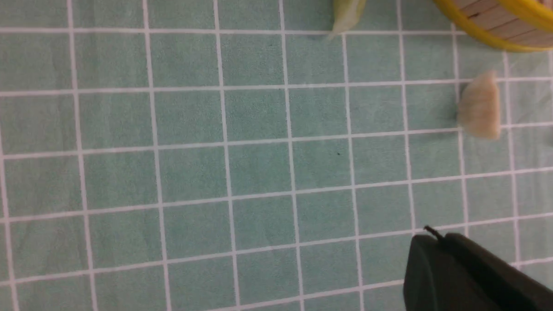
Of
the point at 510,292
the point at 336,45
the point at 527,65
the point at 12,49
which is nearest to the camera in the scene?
the point at 510,292

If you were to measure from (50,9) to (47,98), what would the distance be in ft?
0.20

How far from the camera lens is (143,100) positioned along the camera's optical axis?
29.2 centimetres

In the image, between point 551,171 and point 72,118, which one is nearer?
point 72,118

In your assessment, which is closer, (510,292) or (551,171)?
(510,292)

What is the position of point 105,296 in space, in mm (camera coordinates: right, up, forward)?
(-117, -97, 285)

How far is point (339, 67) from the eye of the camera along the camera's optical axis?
32.7cm

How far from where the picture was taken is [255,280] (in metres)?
0.31

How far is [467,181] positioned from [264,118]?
0.18m

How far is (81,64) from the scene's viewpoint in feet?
0.93

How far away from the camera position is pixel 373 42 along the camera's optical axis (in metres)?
0.33

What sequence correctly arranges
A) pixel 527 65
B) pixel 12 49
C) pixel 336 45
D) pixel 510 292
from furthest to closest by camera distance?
1. pixel 527 65
2. pixel 336 45
3. pixel 12 49
4. pixel 510 292

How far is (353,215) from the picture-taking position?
0.33m

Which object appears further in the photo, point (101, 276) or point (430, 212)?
point (430, 212)

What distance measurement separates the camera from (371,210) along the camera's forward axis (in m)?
0.33

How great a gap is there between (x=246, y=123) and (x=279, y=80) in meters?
0.04

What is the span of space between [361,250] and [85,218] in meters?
0.20

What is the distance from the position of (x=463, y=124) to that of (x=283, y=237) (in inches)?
6.89

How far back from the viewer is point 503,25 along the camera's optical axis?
32.0 cm

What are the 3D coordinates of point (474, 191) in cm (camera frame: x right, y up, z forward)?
(16.6, -3.1, 34.9)

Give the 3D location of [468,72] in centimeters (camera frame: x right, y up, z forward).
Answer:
(16.1, 7.0, 35.2)

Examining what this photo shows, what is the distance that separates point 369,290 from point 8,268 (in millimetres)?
258

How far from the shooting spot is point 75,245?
28.1cm
